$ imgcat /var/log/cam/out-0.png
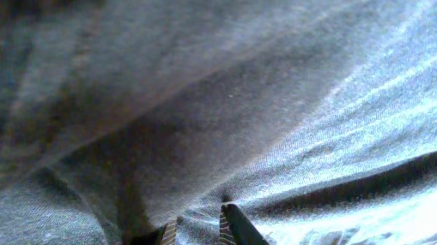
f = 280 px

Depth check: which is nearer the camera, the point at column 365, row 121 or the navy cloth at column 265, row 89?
the navy cloth at column 265, row 89
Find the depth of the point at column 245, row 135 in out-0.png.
3.9 in
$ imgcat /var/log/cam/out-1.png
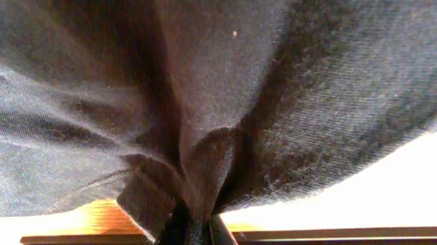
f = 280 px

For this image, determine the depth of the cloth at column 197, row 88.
3.4 in
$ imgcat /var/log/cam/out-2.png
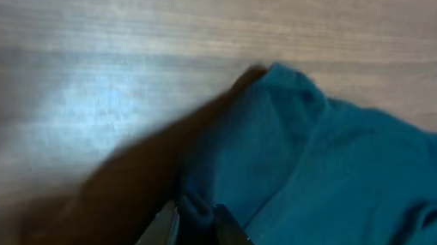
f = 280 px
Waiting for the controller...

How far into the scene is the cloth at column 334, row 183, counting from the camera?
9.0 in
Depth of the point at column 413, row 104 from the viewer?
12.6 in
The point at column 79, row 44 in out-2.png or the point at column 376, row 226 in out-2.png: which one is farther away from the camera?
the point at column 376, row 226 in out-2.png
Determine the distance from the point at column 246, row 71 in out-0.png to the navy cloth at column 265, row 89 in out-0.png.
0.4 in
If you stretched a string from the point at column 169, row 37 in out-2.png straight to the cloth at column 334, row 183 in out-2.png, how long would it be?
6.8 in
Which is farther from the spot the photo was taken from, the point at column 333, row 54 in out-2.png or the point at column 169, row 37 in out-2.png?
the point at column 333, row 54 in out-2.png
